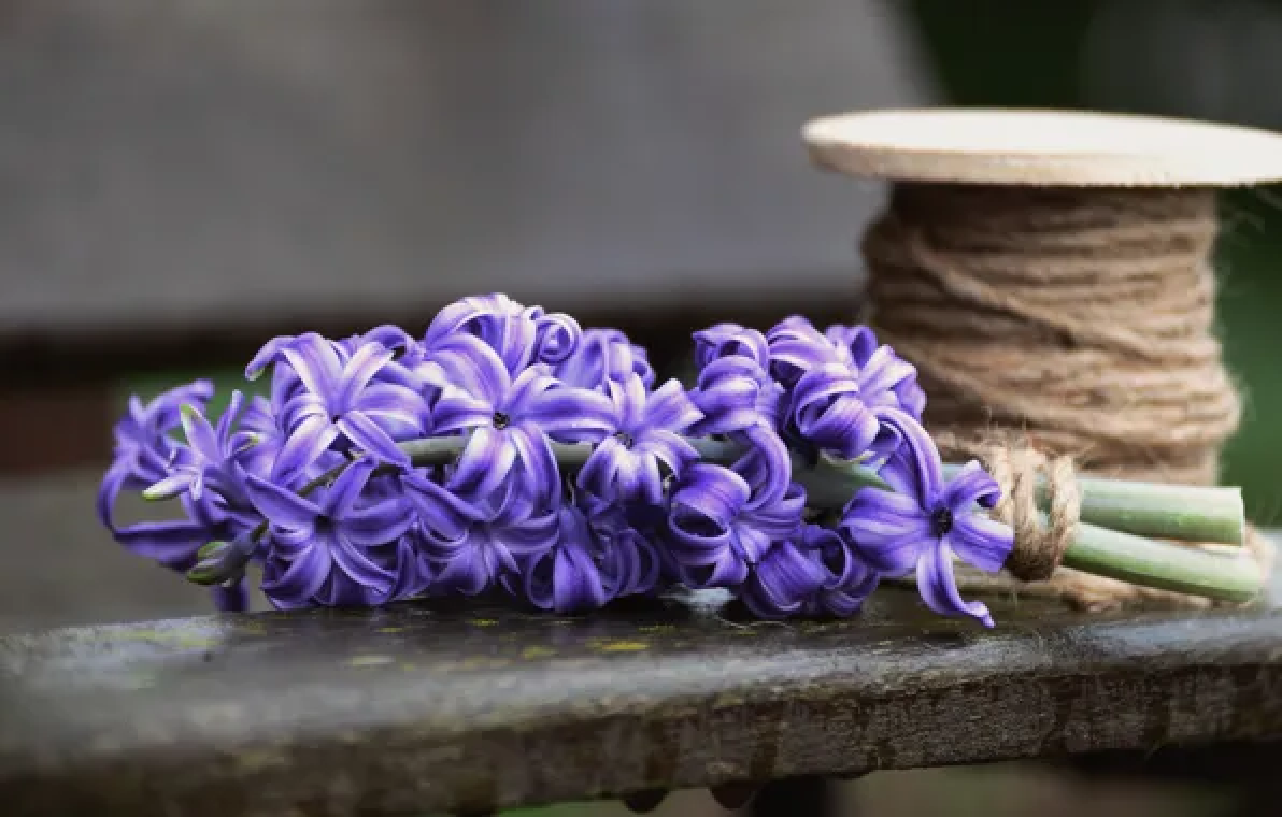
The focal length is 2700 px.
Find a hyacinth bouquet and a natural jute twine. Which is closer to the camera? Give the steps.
Hyacinth bouquet: at (605, 476), depth ≈ 44.8 cm
Natural jute twine: at (1061, 347), depth ≈ 53.2 cm
Depths: 44.8 < 53.2
Closer: hyacinth bouquet
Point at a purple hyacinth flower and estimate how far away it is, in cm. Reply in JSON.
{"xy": [928, 521], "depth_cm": 45.6}
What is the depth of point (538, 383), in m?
0.451
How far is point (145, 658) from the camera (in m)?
0.431
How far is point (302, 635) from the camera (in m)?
0.450
